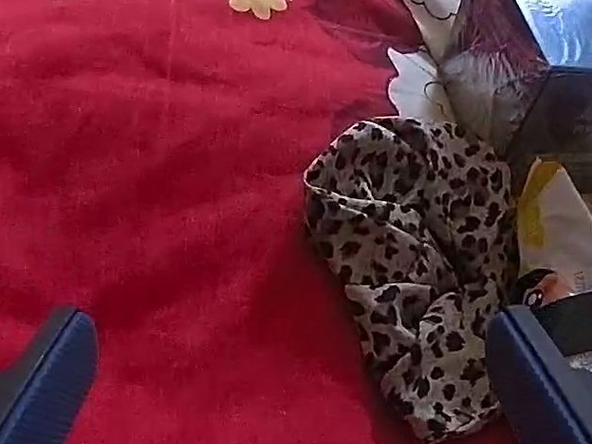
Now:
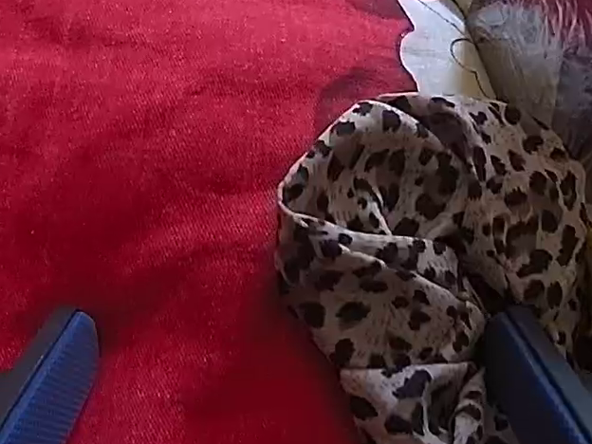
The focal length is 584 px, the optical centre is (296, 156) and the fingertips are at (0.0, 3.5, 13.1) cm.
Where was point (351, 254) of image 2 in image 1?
[345, 210]
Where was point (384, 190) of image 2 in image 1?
[373, 176]
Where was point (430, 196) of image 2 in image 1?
[403, 181]
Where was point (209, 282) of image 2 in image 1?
[264, 228]
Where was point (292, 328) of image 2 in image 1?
[314, 258]
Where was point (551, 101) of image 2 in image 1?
[489, 121]
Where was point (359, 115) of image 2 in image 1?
[357, 130]
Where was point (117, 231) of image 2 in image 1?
[206, 194]
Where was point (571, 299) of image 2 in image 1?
[499, 252]
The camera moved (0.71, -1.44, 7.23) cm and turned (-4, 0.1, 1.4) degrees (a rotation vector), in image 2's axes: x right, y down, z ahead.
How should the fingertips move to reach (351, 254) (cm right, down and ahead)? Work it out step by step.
Match in image 1: (345, 210)
Lens distortion: small
Without the rotation = (345, 210) rotated by (4, -0.1, -1.4) degrees = (345, 168)
Parallax in y = 168 - 254 = -86 px
Pixels from centre = 168 - 156 = 12 px
Depth = (focal length · move down - pixels from centre · move ahead) / parallax = (584 · (-1.44) - 12 · 7.23) / (-86) = (-840.96 - 86.76) / (-86) = -927.72 / (-86) = 10.8 cm
Right of the camera = (x - centre x) · depth / focal length = (351 - 296) · 10.8 / 584 = 1.0 cm
Down from the camera = (y - centre y) · depth / focal length = (254 - 156) · 10.8 / 584 = 1.8 cm
From the fingertips = (right, down, depth) - fingertips = (1.0, 1.8, 10.8) - (0.0, 3.5, 13.1) = (1.0, -1.7, -2.3) cm
Between the fingers? no
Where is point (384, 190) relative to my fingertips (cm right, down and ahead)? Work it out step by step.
Match in image 1: (373, 176)
Lens distortion: small
Without the rotation = (373, 176) rotated by (4, -0.1, -1.4) degrees = (372, 133)
Parallax in y = 133 - 190 = -57 px
Pixels from centre = 133 - 156 = -23 px
Depth = (focal length · move down - pixels from centre · move ahead) / parallax = (584 · (-1.44) - (-23) · 7.23) / (-57) = (-840.96 - (-166.29)) / (-57) = -674.67 / (-57) = 11.8 cm
Right of the camera = (x - centre x) · depth / focal length = (384 - 296) · 11.8 / 584 = 1.8 cm
Down from the camera = (y - centre y) · depth / focal length = (190 - 156) · 11.8 / 584 = 0.7 cm
From the fingertips = (right, down, depth) - fingertips = (1.8, 0.7, 11.8) - (0.0, 3.5, 13.1) = (1.8, -2.8, -1.3) cm
Between the fingers? no
